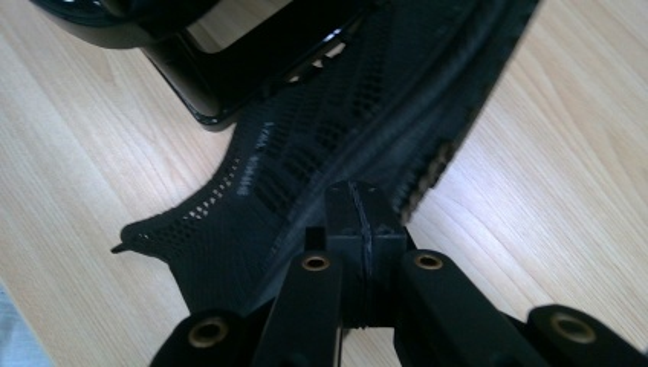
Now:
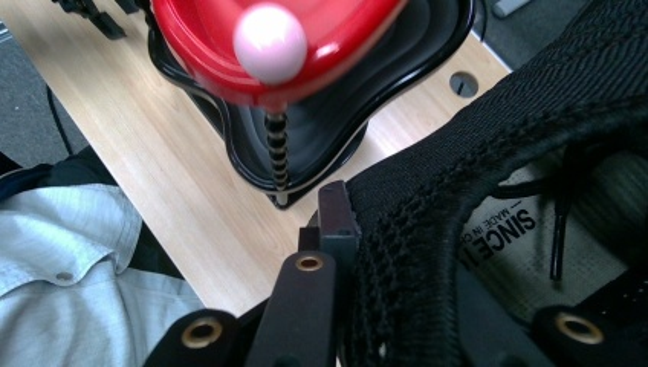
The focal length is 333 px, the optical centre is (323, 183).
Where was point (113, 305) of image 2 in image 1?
out of view
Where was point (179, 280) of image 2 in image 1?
hidden
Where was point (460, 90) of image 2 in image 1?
out of view
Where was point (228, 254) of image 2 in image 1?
[95, 225]
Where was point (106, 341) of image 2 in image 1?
out of view
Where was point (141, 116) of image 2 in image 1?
out of view
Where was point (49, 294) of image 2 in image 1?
out of view
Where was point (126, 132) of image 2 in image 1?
out of view
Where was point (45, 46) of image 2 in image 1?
out of view
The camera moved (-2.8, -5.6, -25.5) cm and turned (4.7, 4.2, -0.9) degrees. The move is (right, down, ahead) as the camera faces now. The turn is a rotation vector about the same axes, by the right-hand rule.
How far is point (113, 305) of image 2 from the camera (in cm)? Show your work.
In image 1: out of view, so can't triangulate
Depth ≈ 42.5 cm
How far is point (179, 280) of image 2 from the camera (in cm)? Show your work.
In image 1: hidden, so can't triangulate
Depth ≈ 50.5 cm
